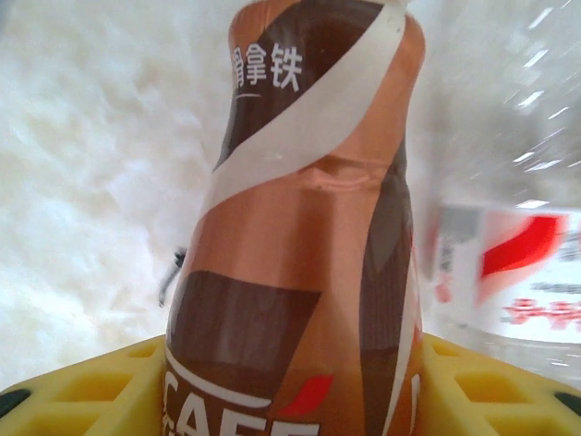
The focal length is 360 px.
Operator: What's the depth of the surface at (12, 215) in this frame in metres?
Robot: 0.179 m.
Operator: If you measured from the camera, would the surface at (245, 39) or the surface at (54, 46) be closer?
Robot: The surface at (245, 39).
Operator: Does the camera see the surface at (578, 284) at a greater distance than the surface at (394, 29)? Write 1 for yes and 0 for no.
Robot: 1
